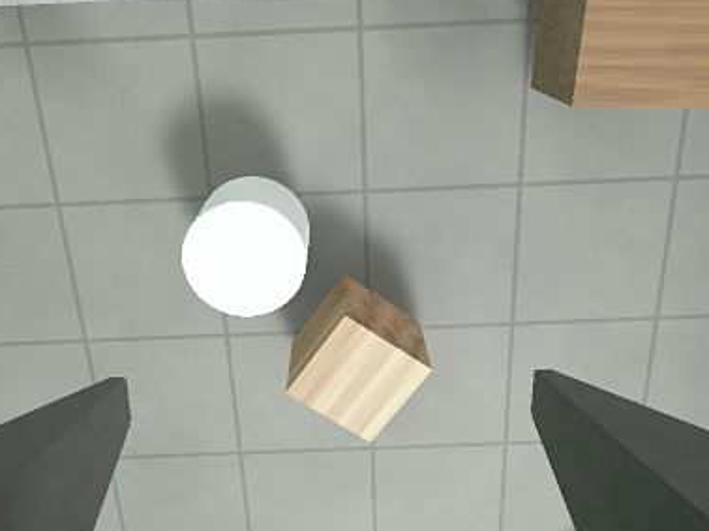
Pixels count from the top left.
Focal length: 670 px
[request] Work out which of the spot at 514,273 and the cylinder at 248,246 is closer to the camera.
[reply] The closer one is the cylinder at 248,246.
[request] Calculate the distance from the cylinder at 248,246 to the cube at 357,359.
[reply] Roughly 40 millimeters in a straight line.
[request] How far away does the spot at 392,398 sit from the point where this was shot?
[reply] Roughly 177 millimeters from the viewpoint.
[request] Find the distance between the spot at 128,194 and the spot at 514,273.
[reply] 111 millimeters
[request] The spot at 100,319 from the spot at 422,36, distance?
[reply] ~121 millimeters
[request] i need the depth for the cube at 357,359
[reply] Roughly 173 millimeters from the viewpoint.
[request] Camera-to-spot at 100,319 range?
[reply] Close to 197 millimeters.
[request] how far away is the spot at 132,141 from the camera in this shot
[reply] I'd say 178 millimeters.
